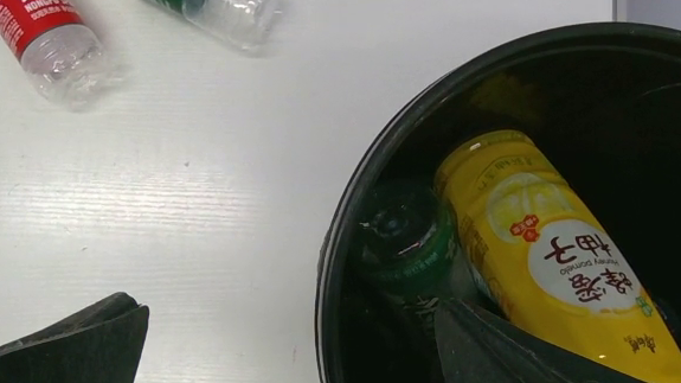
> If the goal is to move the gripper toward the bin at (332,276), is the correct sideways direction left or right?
right
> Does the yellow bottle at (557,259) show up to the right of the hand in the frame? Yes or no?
Yes
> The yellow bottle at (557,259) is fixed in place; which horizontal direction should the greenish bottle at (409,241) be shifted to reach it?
right
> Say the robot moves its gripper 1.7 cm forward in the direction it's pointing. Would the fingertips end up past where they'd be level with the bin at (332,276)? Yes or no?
No
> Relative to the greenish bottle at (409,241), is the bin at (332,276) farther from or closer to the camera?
closer
